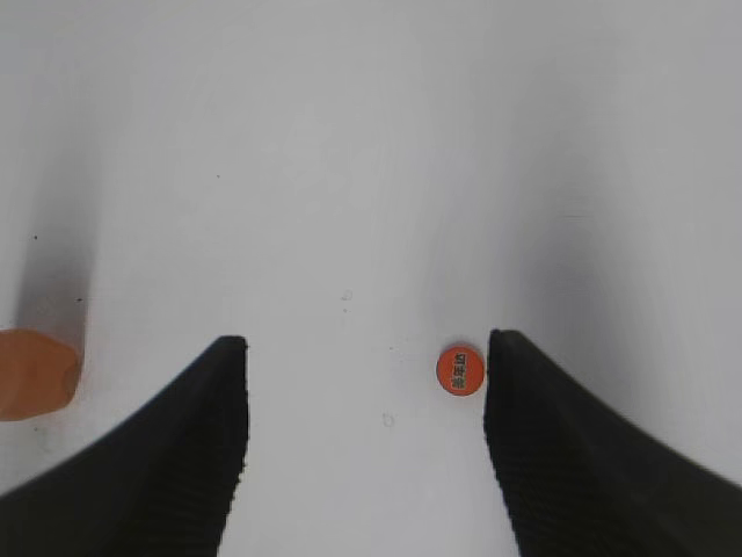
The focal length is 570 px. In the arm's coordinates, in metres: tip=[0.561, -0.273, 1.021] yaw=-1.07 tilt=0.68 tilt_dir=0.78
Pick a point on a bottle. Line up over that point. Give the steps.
Bottle: at (39, 368)
Spot straight below the gripper: (446, 382)
Gap right in the image ≈ -0.259 m
Gap up in the image ≈ 0.012 m
Image right, in the arm's axes = (cos(yaw), sin(yaw)) = (cos(-1.07), sin(-1.07)) = (0.480, -0.877)
Image up, in the arm's axes = (-sin(yaw), cos(yaw)) = (0.877, 0.480)
Move = gap right · image right + gap up · image up = -0.259 · (0.480, -0.877) + 0.012 · (0.877, 0.480) = (-0.114, 0.233) m
Goal = tip + move = (0.561, -0.273) + (-0.114, 0.233) = (0.447, -0.040) m
Distance to move = √((-0.114)² + 0.233²) = 0.259 m
Lined up before the move (within 0.02 m)? 0.259 ≥ 0.02, so no
